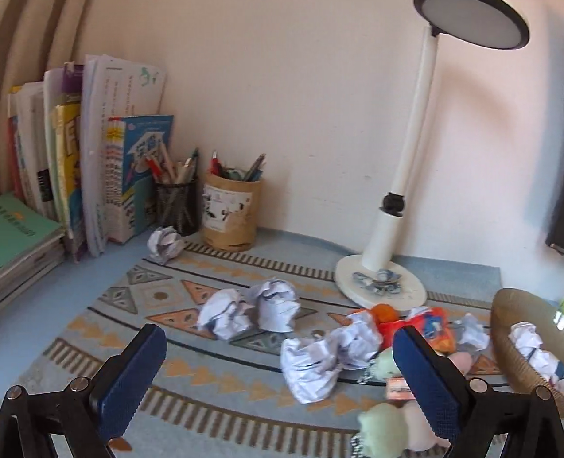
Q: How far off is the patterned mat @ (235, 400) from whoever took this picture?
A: Approximately 8 in.
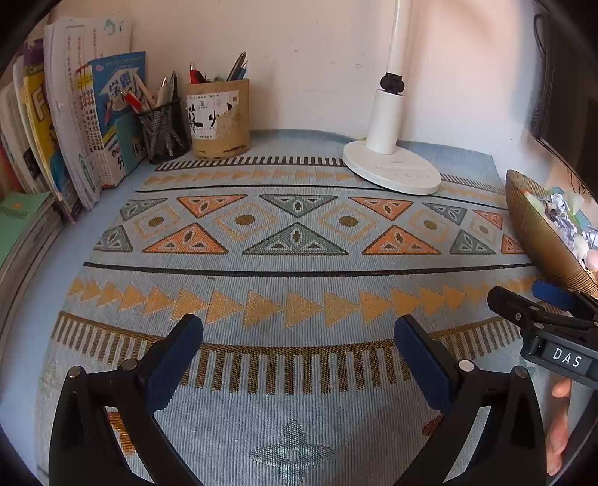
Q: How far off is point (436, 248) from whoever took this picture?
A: Approximately 8 in.
